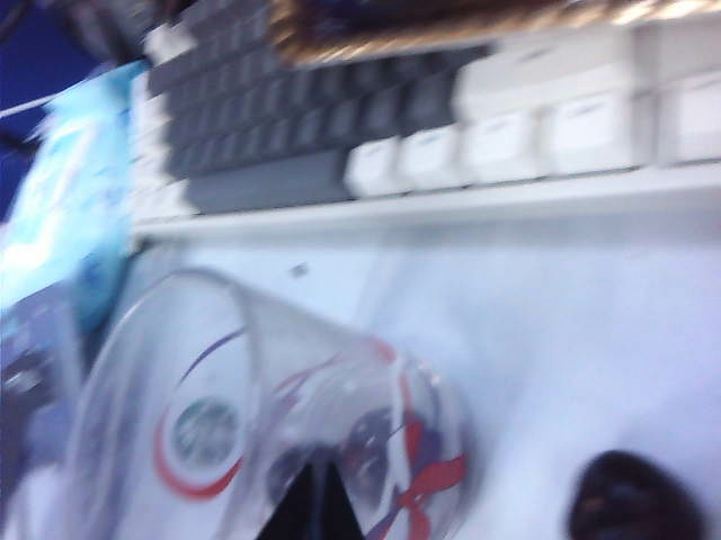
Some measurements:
Q1. Given the spot at (523, 518) and the spot at (36, 62), return the one farther from the camera.
A: the spot at (523, 518)
B: the spot at (36, 62)
A1. B

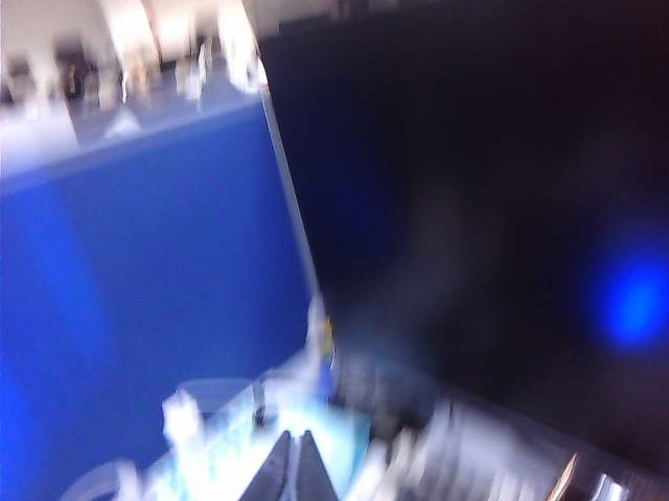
Q2. Given the spot at (198, 333) and the spot at (473, 390), return the one farther from the camera.
A: the spot at (198, 333)
B: the spot at (473, 390)
A2. A

